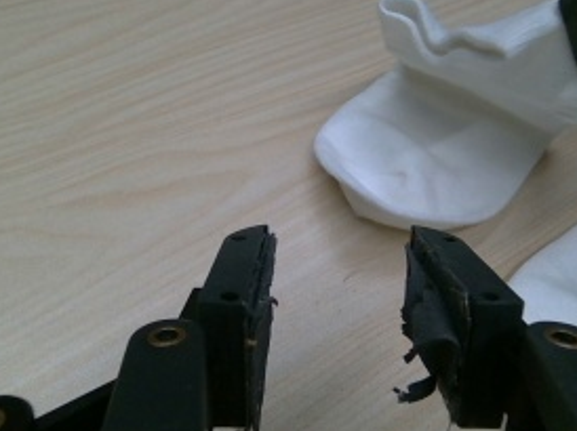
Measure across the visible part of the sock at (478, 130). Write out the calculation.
Real span ≈ 6.7 cm
Edges: (475, 222), (483, 27)
Apparent span = √((483 - 475)² + (222 - 27)²) = 195 px
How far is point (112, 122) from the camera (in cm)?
19.3
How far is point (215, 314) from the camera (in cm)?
7.1
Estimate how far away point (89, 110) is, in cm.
19.7
